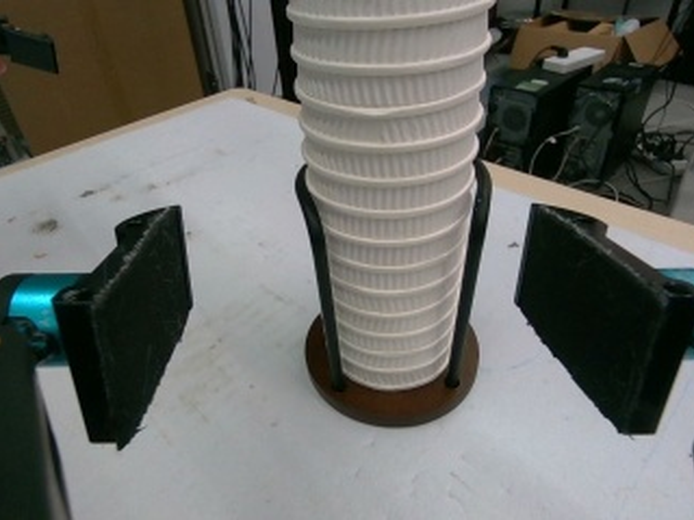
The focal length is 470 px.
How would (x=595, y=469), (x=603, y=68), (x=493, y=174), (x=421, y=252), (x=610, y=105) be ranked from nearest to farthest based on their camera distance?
(x=421, y=252) < (x=595, y=469) < (x=493, y=174) < (x=610, y=105) < (x=603, y=68)

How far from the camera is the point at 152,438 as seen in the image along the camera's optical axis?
0.261 metres

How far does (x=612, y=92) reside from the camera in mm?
1504

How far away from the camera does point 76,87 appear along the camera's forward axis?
1.710 metres

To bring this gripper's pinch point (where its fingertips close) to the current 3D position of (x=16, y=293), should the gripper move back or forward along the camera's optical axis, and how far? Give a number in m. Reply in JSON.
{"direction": "back", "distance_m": 0.034}

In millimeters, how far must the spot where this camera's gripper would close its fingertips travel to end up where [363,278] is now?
109

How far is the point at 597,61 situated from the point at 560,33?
74.3 centimetres

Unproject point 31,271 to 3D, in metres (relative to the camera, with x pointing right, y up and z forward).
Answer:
(-0.277, -0.011, 0.395)

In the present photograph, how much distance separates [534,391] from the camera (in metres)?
0.278

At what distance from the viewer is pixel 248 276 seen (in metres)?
0.374

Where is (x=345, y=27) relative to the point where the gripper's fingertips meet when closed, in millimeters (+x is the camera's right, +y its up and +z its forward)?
(-2, 84, 44)

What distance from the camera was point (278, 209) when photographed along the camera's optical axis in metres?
0.455

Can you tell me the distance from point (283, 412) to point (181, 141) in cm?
45.5

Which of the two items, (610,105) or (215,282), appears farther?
(610,105)

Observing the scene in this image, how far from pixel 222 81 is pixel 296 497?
82.58 inches

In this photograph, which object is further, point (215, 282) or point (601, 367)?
point (215, 282)

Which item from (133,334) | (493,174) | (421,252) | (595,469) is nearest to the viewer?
(133,334)

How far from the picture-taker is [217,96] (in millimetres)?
790

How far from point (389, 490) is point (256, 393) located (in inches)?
3.78

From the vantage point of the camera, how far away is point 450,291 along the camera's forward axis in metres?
0.236

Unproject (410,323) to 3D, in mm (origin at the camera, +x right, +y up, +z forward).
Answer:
(31, -32, 238)

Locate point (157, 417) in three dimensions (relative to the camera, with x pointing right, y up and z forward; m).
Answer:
(-0.113, -0.093, 0.272)

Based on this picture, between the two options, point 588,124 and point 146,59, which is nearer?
point 588,124

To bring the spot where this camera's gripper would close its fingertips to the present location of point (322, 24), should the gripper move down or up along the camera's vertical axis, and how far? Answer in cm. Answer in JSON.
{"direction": "up", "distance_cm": 8.8}

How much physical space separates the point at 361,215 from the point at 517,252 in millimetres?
224

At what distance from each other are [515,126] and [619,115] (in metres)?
0.307

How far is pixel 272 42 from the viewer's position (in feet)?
4.995
